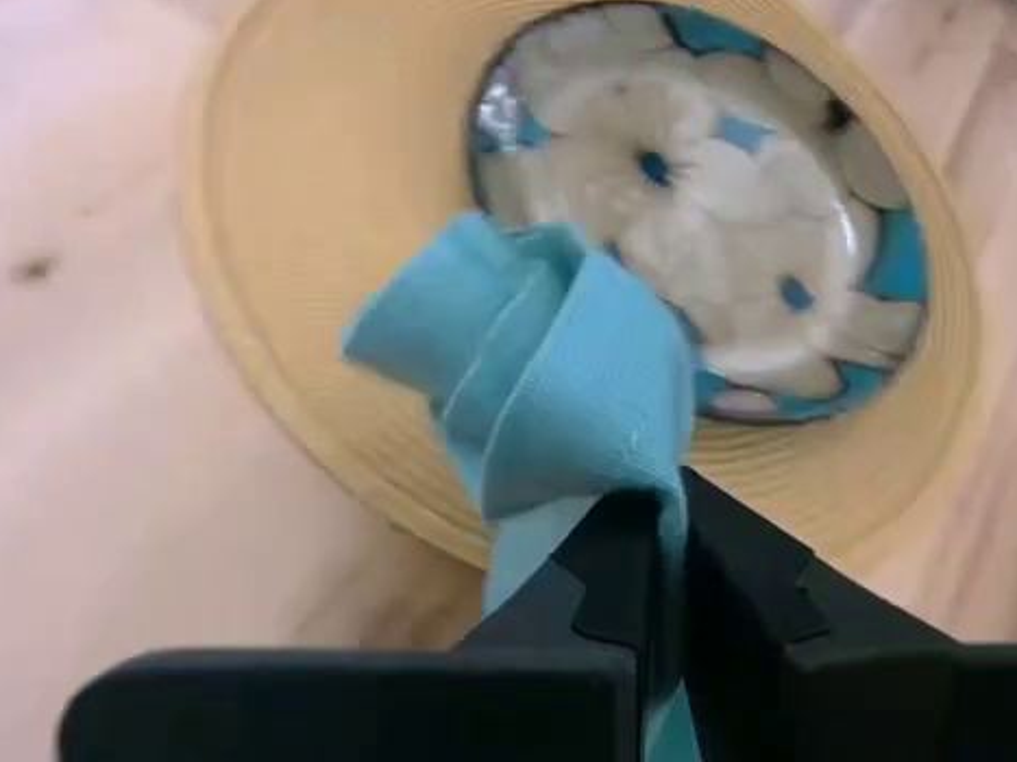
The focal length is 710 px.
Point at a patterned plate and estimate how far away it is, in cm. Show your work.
Position in the image: (665, 138)
Edges: (528, 29), (893, 372)
Apparent size = √((893 − 528)² + (372 − 29)²) = 501 px
Actual size ≈ 21.2 cm
Distance from the camera = focal length × actual size / apparent size = 710 × 21.2 / 501 = 30.0 cm
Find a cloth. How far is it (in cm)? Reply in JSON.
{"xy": [558, 434], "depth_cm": 9.2}
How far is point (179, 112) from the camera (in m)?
0.26
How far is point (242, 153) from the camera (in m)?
0.26
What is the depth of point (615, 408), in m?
0.09
